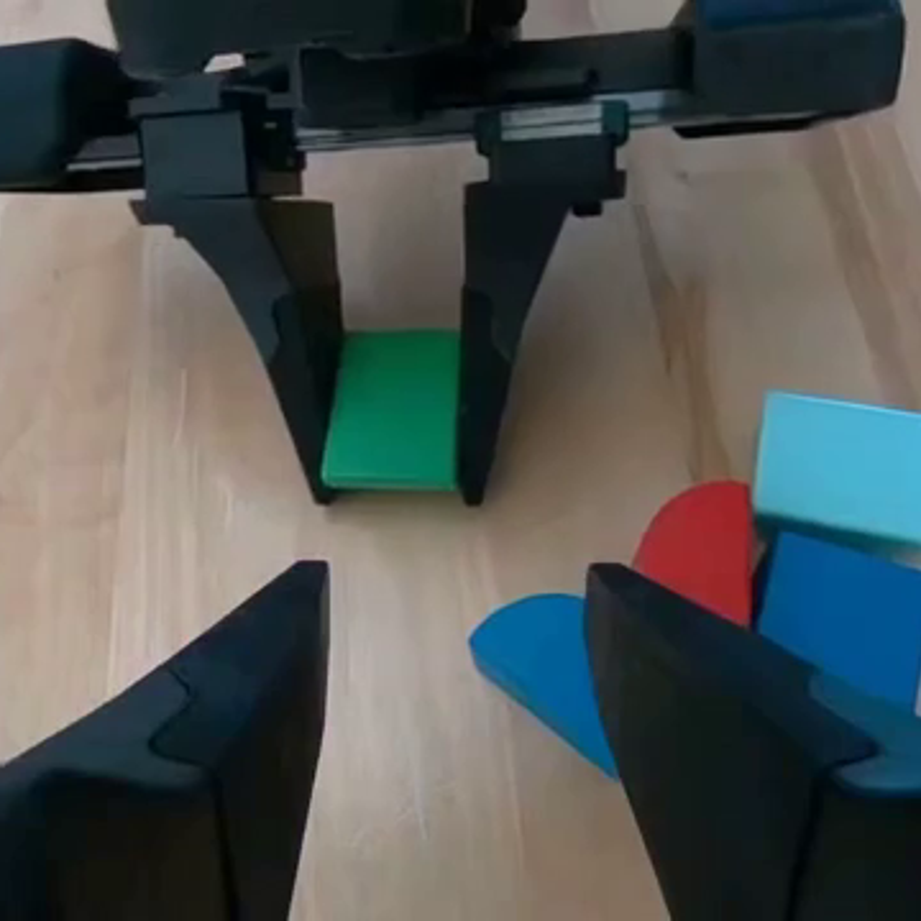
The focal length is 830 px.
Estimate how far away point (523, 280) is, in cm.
17.2
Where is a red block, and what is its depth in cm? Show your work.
Position in the image: (694, 558)
Edge pixels: (638, 549), (753, 554)
Size in the image = √((753 - 638)² + (554 - 549)²) = 115 px
Physical size ≈ 2.1 cm
Depth = focal length · physical size / size in the image = 830 · 2.1 / 115 = 15.2 cm
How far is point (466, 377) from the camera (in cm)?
18.0
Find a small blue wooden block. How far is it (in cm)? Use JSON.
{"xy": [842, 599], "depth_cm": 15.6}
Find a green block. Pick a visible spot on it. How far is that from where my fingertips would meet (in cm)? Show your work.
Where the fingertips would meet: pixel (457, 613), depth ≈ 11.0 cm
Green block: pixel (392, 433), depth ≈ 18.3 cm
Ahead = object depth - fingertip depth = 18.3 - 11.0 = 7.3 cm
Right of the fingertips ≈ -0.7 cm
Down from the fingertips ≈ -2.7 cm
Distance = √(ahead² + right² + down²) = √(7.3² + (-0.7)² + (-2.7)²) = 7.8 cm
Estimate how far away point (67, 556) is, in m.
0.21
